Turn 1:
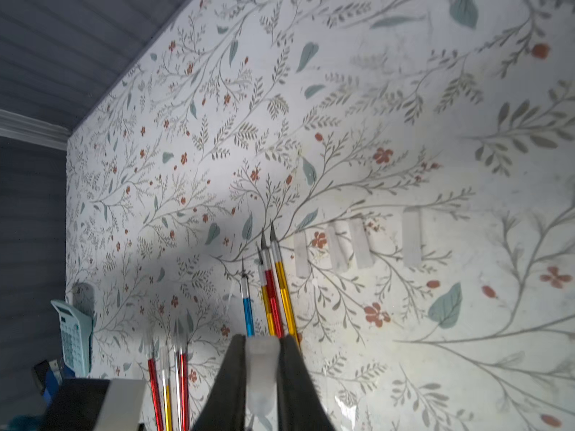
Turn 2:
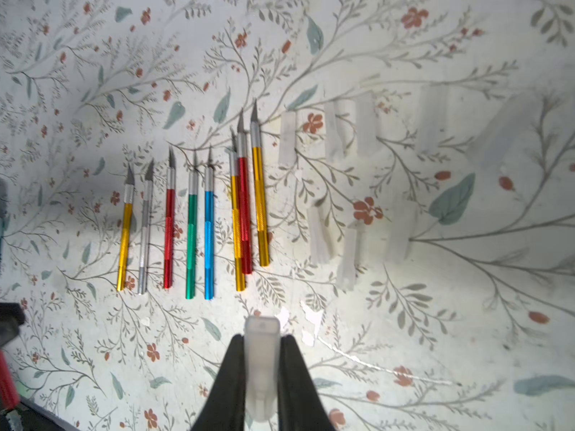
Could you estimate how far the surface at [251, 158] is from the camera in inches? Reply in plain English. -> I'd estimate 8.2 inches.
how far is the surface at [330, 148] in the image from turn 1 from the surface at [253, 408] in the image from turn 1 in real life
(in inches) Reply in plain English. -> I get 8.1 inches.
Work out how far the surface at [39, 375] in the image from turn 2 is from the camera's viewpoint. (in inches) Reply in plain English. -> It's roughly 12.4 inches from the lens.
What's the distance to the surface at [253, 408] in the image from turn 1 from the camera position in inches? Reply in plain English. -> It's about 3.2 inches away.
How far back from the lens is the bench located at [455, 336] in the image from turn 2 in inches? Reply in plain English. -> Roughly 6.3 inches.
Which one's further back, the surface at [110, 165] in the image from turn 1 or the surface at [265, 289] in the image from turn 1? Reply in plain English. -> The surface at [110, 165] in the image from turn 1 is further away.
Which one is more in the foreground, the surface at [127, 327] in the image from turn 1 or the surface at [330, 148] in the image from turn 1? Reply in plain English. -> The surface at [330, 148] in the image from turn 1 is closest.
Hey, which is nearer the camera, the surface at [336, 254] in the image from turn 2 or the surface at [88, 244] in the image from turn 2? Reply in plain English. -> That would be the surface at [336, 254] in the image from turn 2.
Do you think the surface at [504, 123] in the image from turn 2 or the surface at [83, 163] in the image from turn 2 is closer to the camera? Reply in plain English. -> The surface at [504, 123] in the image from turn 2 sits closer.
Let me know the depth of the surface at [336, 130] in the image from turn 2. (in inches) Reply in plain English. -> Close to 7.3 inches.
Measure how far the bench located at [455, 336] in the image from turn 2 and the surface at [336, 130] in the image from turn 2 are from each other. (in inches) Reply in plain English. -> approx 5.8 inches
